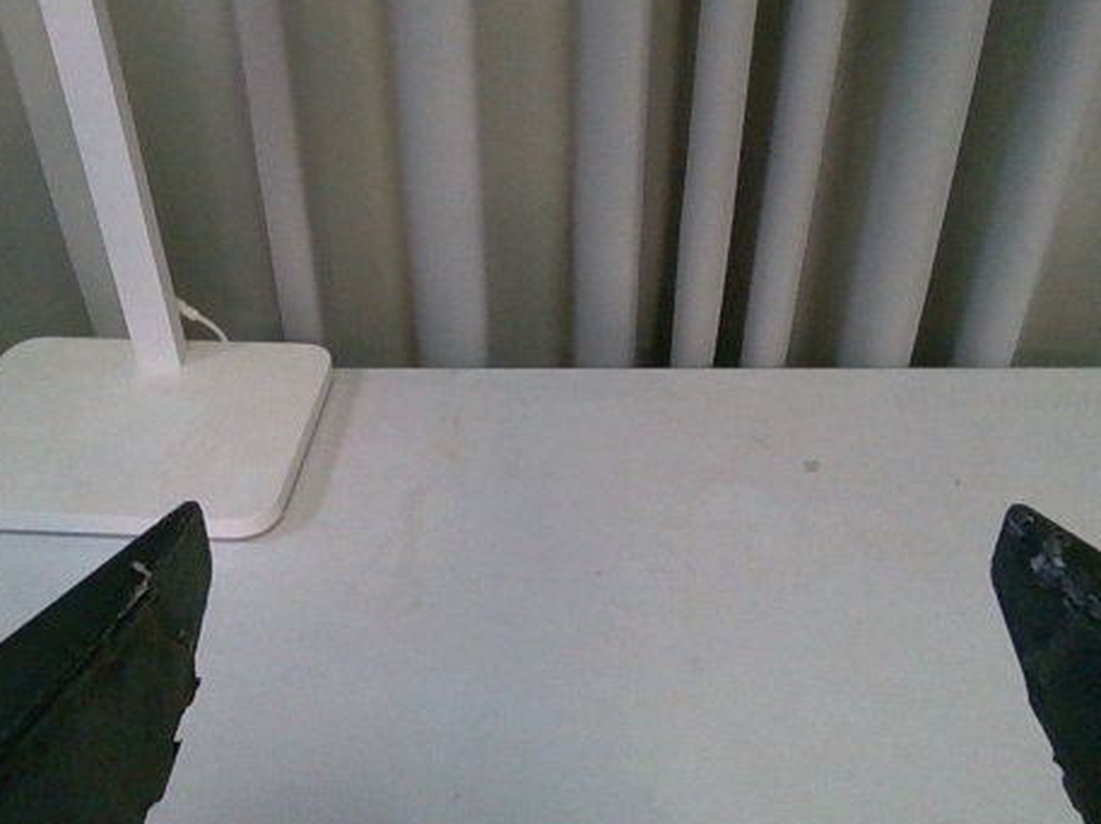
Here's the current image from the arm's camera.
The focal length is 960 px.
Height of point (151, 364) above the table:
2.3 cm
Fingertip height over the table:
25.5 cm
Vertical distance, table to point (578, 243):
7.1 cm
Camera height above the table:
32.4 cm
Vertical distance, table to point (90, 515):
1.7 cm
